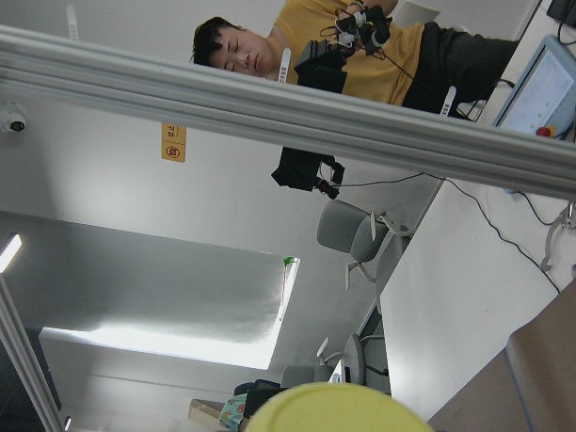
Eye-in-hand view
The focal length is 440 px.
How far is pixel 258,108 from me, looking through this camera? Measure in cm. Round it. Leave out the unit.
47
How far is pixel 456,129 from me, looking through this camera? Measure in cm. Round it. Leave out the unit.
48
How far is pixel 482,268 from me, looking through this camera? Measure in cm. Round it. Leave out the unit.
110
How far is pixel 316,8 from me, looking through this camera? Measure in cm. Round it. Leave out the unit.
134
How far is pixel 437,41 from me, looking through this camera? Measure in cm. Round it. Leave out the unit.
141
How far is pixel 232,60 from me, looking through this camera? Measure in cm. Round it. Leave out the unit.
135
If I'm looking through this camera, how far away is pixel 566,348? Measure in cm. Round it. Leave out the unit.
65
